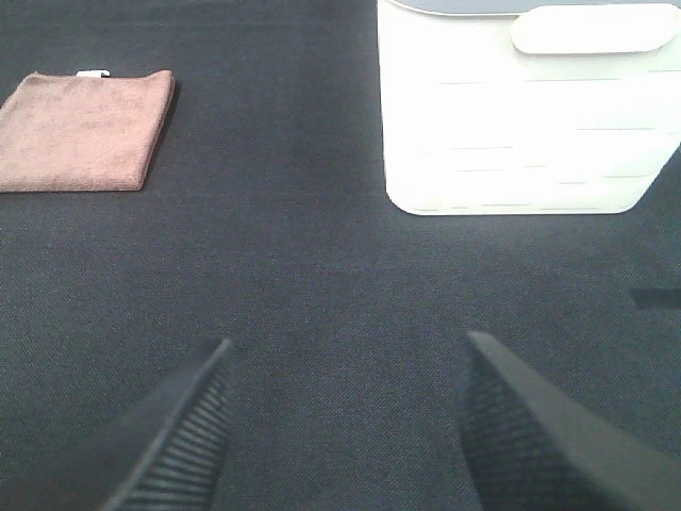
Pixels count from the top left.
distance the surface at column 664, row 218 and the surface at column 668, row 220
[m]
0.004 meters
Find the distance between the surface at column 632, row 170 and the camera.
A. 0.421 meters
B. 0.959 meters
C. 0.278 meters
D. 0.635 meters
A
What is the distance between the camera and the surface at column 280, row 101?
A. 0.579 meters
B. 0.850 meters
A
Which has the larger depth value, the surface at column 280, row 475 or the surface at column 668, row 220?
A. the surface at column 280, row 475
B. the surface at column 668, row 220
B
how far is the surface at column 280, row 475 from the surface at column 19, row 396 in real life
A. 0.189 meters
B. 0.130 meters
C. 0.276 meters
A
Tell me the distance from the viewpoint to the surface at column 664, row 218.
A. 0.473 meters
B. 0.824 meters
A
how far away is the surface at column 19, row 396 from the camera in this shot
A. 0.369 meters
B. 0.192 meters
A
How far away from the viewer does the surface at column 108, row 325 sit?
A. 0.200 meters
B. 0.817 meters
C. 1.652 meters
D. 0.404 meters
D
